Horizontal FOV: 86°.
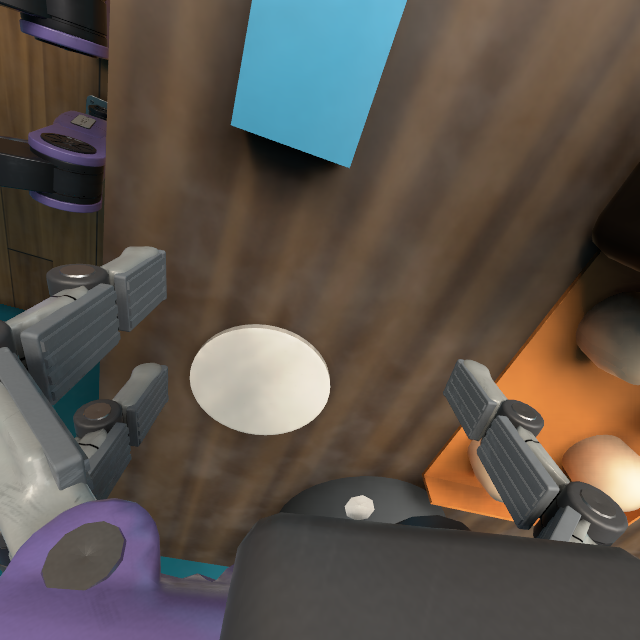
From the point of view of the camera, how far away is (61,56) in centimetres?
81.7

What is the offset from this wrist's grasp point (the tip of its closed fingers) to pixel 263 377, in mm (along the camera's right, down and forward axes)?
(-41, 29, 109)

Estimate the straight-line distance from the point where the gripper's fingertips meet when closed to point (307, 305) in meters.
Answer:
0.089

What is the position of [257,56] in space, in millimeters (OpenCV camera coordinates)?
(-27, -115, 148)

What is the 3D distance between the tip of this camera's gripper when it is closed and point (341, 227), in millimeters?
94

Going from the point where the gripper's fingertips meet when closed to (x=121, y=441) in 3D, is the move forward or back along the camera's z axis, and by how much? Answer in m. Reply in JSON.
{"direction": "back", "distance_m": 0.035}

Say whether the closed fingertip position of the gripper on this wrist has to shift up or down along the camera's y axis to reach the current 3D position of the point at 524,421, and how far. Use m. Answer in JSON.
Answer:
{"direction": "down", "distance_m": 0.020}

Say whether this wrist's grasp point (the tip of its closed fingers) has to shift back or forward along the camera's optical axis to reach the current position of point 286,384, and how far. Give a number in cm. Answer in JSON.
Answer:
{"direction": "forward", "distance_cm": 11.3}

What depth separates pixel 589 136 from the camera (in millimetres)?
186

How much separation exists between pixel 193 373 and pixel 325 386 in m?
0.102

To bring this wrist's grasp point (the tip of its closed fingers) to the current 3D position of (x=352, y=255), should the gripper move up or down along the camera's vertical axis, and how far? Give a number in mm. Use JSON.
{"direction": "up", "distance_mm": 57}

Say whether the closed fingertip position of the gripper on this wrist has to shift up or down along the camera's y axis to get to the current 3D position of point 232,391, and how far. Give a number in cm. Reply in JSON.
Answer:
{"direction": "down", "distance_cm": 4.1}

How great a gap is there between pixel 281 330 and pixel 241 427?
10.4 cm

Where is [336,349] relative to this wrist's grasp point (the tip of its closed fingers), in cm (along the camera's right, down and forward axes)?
(1.5, 0.7, 10.4)

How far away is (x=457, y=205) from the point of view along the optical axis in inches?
8.05

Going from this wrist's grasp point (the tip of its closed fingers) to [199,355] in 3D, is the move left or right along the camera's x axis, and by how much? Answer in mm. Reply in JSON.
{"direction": "left", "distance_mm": 87}

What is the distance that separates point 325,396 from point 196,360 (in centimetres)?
10.4

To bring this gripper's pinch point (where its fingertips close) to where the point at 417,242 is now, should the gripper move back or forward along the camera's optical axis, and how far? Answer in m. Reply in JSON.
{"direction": "forward", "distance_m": 0.062}

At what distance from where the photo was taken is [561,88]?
0.175m

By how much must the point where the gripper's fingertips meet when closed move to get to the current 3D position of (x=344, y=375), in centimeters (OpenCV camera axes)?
(2.2, 2.8, 11.7)
